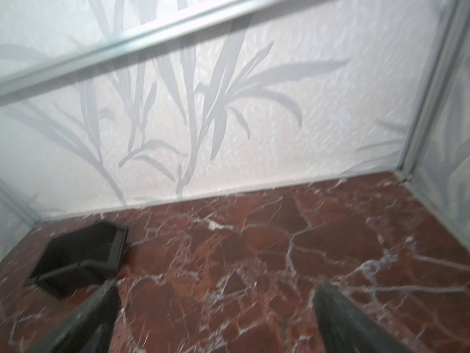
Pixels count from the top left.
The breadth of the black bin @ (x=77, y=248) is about 136 mm.
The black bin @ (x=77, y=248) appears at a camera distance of 516 mm.
